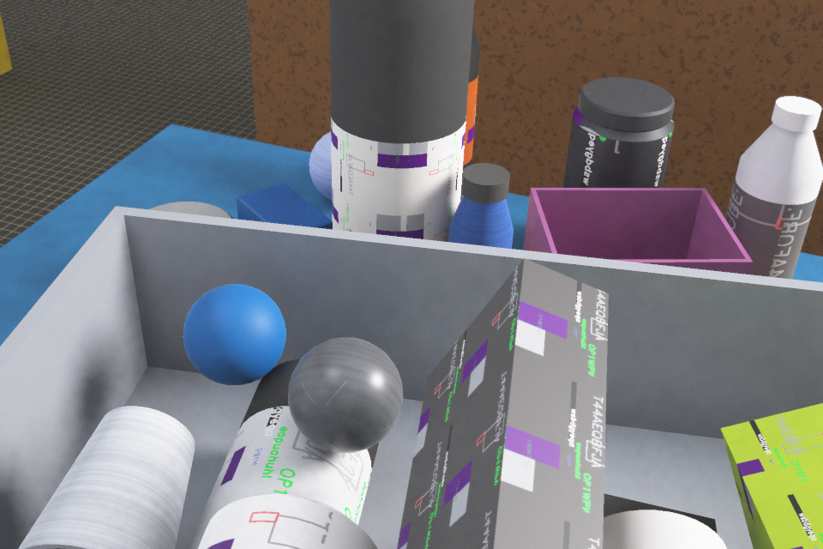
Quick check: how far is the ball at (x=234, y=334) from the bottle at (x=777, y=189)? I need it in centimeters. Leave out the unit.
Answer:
39.2
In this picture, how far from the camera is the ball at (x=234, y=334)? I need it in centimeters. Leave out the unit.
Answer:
50.8
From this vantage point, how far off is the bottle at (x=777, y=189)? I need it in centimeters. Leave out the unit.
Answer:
66.4
